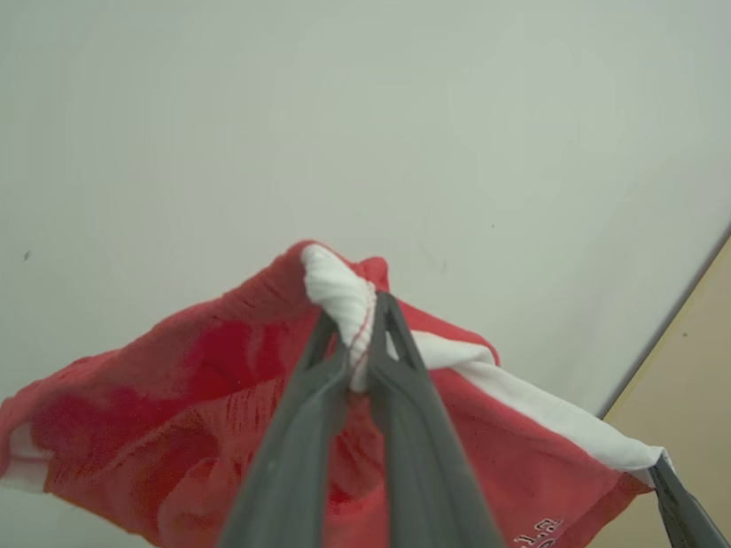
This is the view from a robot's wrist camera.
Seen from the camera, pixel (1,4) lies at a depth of 27.5 cm.
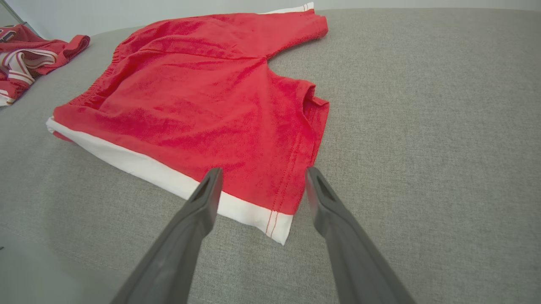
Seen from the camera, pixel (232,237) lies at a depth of 16.5 cm.
